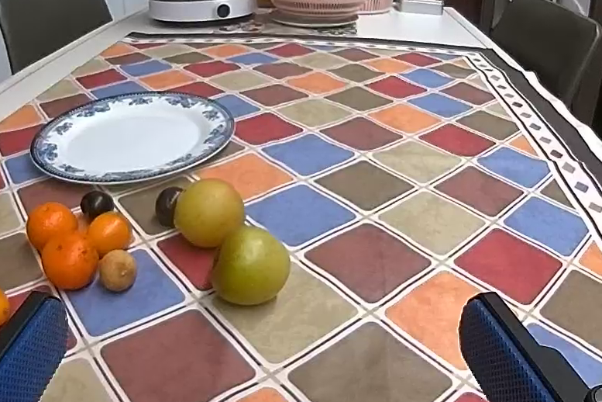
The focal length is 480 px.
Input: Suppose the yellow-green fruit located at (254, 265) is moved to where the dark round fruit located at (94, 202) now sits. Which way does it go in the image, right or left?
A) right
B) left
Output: B
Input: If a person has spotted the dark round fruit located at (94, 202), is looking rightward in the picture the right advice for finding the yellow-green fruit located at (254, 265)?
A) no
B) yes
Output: B
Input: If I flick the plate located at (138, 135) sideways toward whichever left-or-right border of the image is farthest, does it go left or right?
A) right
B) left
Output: A
